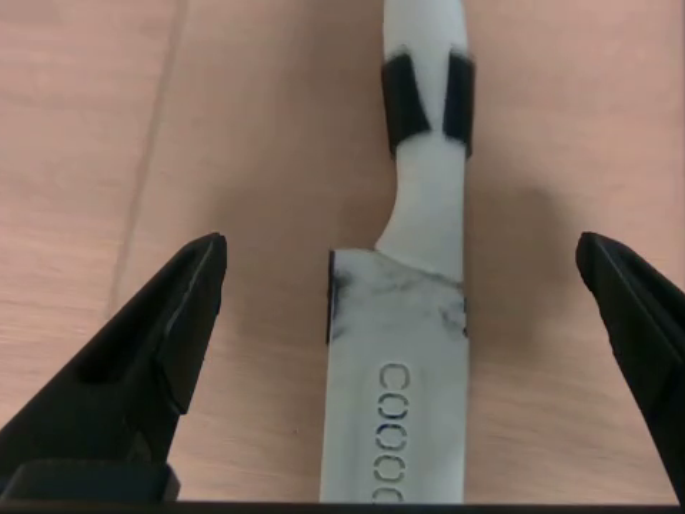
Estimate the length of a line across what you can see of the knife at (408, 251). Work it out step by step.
True size ≈ 3.5 cm
Edges: (347, 249), (461, 253)
Apparent size = sqrt((461 - 347)^2 + (253 - 249)^2) = 114 px
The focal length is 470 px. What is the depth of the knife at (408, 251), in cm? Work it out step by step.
Distance from the camera = focal length * true size / apparent size = 470 * 3.5 / 114 = 14.4 cm
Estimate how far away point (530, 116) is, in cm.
16.7
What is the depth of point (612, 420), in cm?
14.4
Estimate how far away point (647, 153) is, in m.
0.165
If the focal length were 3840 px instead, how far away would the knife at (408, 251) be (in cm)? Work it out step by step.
Distance from the camera = focal length * true size / apparent size = 3840 * 3.5 / 114 = 117.9 cm
